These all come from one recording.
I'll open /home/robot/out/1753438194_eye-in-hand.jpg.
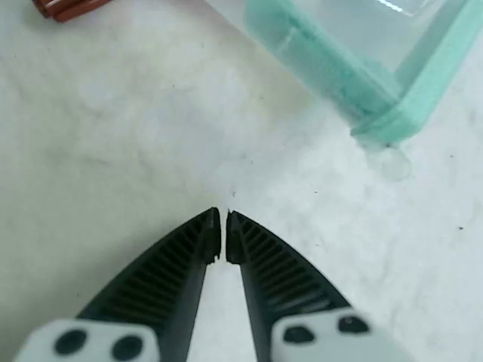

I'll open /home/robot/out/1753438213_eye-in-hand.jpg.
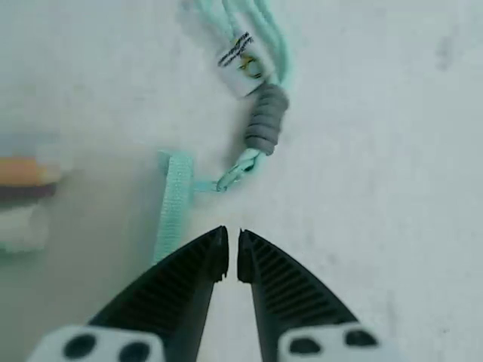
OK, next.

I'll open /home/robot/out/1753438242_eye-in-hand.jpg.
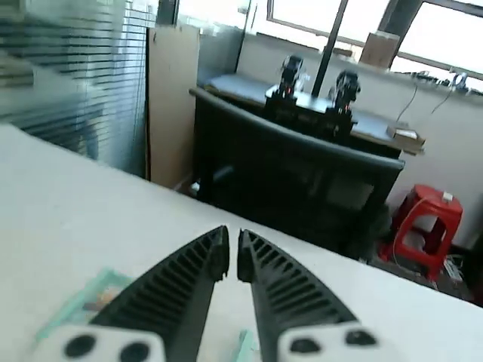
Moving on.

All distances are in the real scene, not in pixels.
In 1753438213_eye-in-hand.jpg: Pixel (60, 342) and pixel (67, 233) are 11.8 centimeters apart.
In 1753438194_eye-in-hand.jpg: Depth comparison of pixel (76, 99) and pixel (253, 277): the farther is pixel (76, 99).
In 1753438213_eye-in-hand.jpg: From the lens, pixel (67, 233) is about 17.7 centimeters away.
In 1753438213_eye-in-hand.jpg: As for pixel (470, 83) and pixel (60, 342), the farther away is pixel (470, 83).
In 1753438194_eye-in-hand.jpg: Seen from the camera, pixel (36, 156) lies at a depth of 15.0 centimeters.
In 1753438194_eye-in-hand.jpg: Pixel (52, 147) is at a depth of 15.1 centimeters.
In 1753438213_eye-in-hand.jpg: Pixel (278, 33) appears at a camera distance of 21.8 centimeters.
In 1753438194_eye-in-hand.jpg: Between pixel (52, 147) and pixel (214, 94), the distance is 7.7 centimeters.
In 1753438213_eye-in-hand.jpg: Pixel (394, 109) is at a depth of 21.7 centimeters.
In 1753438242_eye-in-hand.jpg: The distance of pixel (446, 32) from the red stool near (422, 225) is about 108.9 centimeters.
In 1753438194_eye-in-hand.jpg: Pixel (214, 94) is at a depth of 16.8 centimeters.
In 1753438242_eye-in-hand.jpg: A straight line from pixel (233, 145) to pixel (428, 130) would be 163.8 centimeters long.
